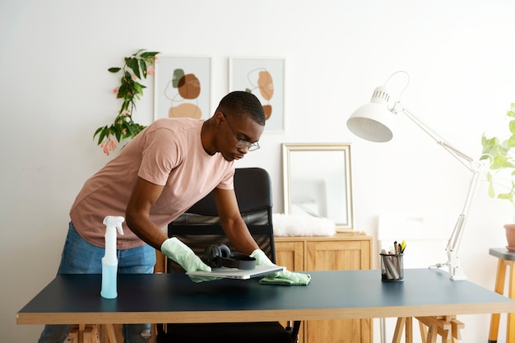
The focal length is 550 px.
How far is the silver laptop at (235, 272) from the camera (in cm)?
173.5
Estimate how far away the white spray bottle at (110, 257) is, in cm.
164.7
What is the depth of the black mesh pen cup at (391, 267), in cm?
194.9
